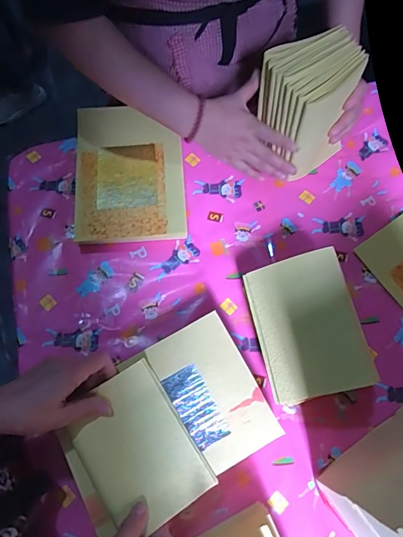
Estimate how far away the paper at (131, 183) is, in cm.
60.5
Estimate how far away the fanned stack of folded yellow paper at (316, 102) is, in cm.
57.3
